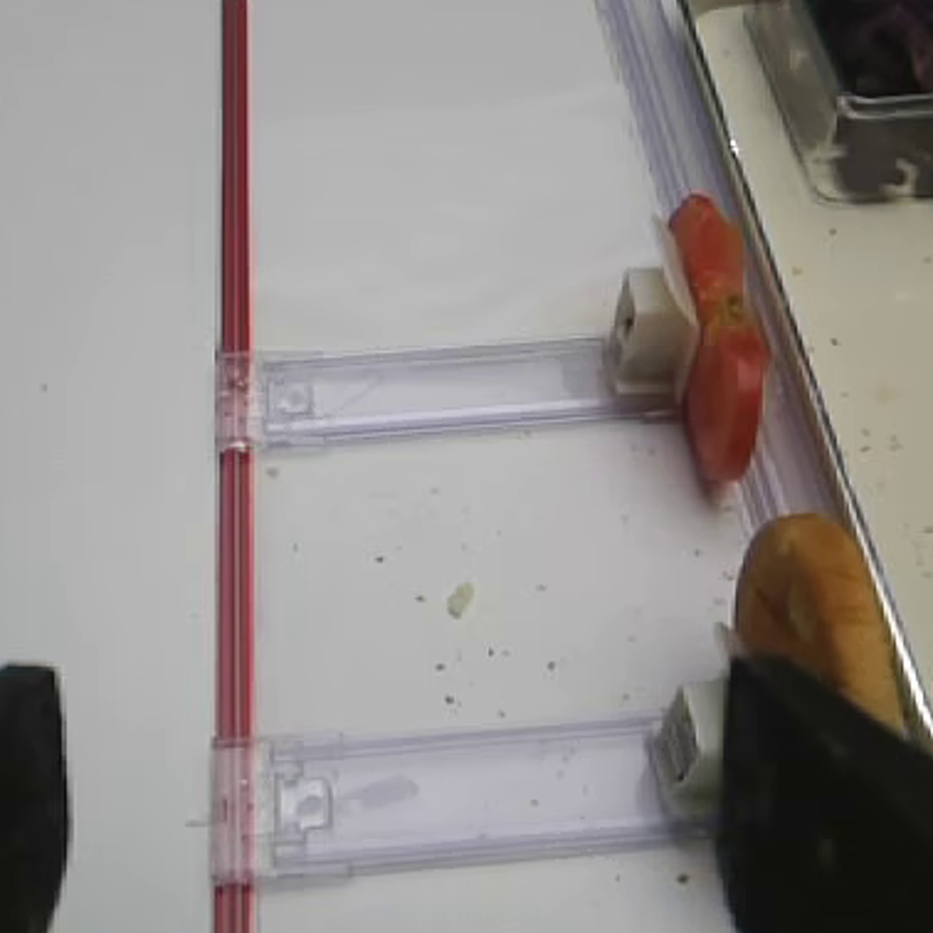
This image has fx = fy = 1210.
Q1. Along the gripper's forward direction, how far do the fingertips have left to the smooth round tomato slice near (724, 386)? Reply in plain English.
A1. The forward distance from the fingertips along the gripper's pointing direction to the smooth round tomato slice near (724, 386) is 23.3cm.

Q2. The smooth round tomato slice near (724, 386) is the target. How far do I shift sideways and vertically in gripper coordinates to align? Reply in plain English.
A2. The alignment correction needed for the smooth round tomato slice near (724, 386) in the tool frame is 10.0cm to the right and 3.7cm down.

